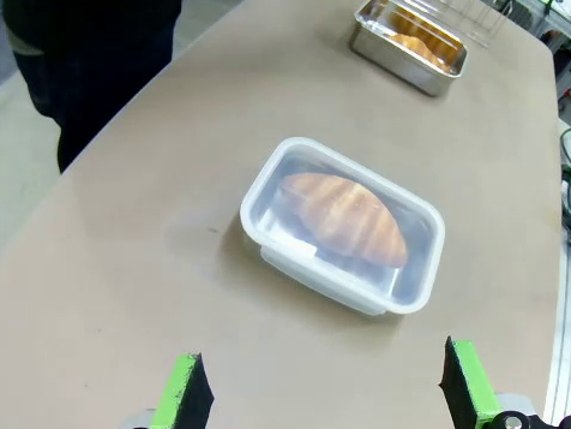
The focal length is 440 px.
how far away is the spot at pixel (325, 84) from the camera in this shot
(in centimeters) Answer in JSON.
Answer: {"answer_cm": 58.2}
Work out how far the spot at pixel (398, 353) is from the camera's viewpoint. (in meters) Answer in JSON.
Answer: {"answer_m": 0.408}
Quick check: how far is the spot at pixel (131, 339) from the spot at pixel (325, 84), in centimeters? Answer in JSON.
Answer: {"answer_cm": 41.3}
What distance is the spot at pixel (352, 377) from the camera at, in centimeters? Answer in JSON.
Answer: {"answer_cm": 38.4}
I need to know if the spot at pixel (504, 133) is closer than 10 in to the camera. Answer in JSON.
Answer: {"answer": false}
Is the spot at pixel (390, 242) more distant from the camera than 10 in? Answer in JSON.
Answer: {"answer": true}
